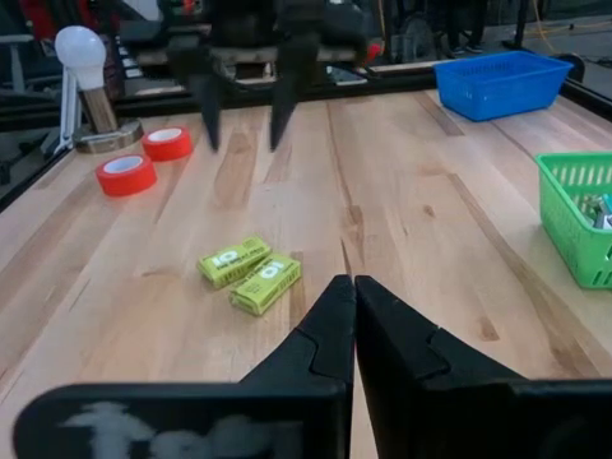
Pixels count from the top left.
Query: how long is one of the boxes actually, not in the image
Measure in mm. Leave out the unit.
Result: 52
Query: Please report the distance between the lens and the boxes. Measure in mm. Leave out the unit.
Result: 301
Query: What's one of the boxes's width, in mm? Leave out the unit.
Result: 26
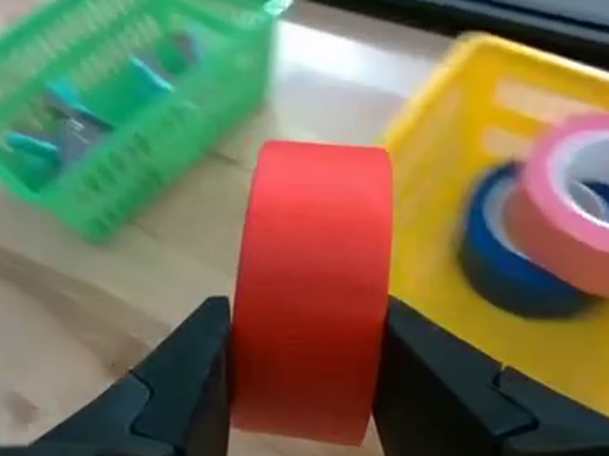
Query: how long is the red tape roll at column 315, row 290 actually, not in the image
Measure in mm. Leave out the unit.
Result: 54
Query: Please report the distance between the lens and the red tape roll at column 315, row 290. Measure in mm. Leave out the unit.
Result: 94
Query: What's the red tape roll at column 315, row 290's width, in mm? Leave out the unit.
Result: 24
